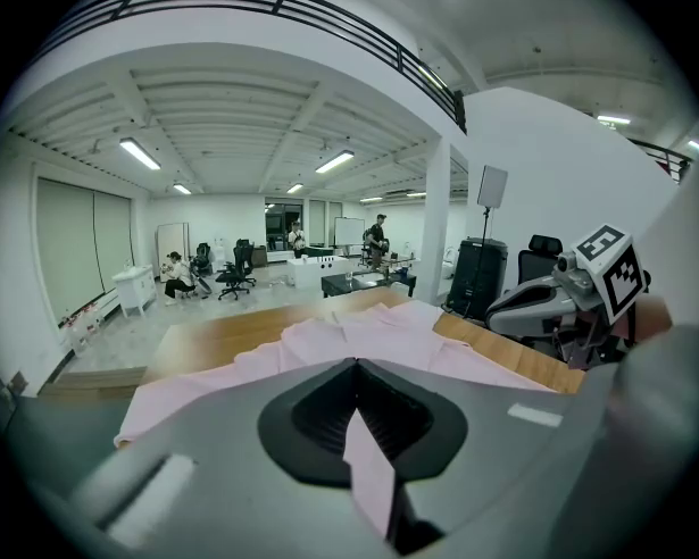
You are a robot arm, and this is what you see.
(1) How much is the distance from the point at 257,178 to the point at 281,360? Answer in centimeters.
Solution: About 536.6 cm apart.
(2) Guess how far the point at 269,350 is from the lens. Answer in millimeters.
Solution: Close to 394 mm.
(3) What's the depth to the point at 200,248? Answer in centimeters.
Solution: 449.2 cm from the camera.
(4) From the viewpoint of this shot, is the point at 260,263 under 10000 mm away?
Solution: yes
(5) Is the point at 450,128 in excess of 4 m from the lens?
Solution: no
